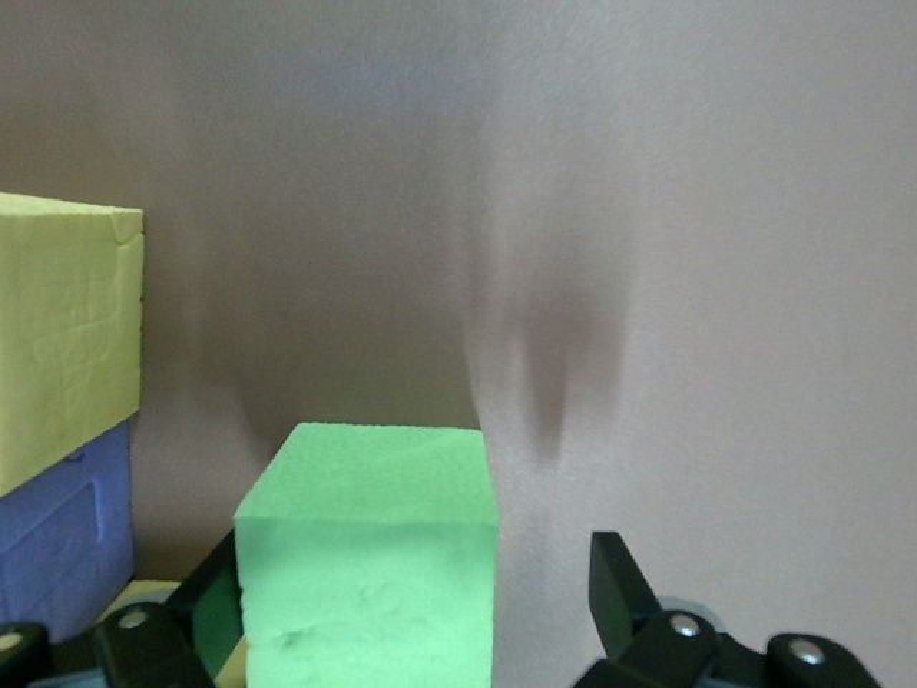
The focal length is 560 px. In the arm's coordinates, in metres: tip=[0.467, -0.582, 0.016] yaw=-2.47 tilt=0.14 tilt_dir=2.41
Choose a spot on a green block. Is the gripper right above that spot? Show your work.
Green block: pixel (367, 561)
Spot straight below the gripper: (428, 560)
Error right in the picture ~ -0.011 m
Error up in the picture ~ 0.024 m
Picture right, in the arm's axes = (cos(yaw), sin(yaw)) = (cos(-2.47), sin(-2.47)) = (-0.783, -0.622)
Picture up, in the arm's axes = (-sin(yaw), cos(yaw)) = (0.622, -0.783)
Move = error right * picture right + error up * picture up = -0.011 * (-0.783, -0.622) + 0.024 * (0.622, -0.783) = (0.024, -0.012) m
Goal = tip + move = (0.467, -0.582) + (0.024, -0.012) = (0.491, -0.594) m
Length of the move = sqrt(0.024**2 + (-0.012)**2) = 0.027 m
Lined up (within 0.02 m)? 0.027 >= 0.02, so no
